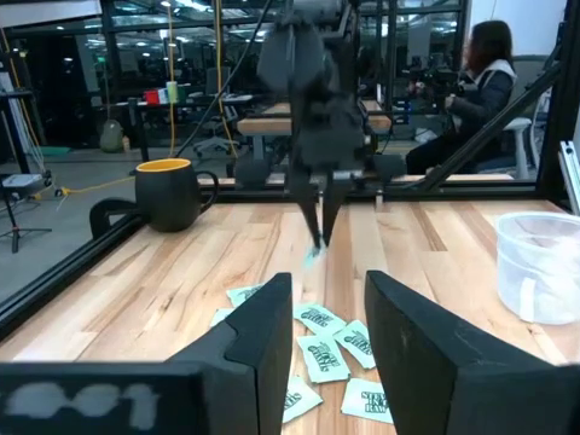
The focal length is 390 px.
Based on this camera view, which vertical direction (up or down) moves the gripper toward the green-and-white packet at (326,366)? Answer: Down.
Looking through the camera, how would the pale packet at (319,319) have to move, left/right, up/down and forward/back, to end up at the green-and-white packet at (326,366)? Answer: 0.2 cm right, 2.4 cm down, 6.6 cm back.
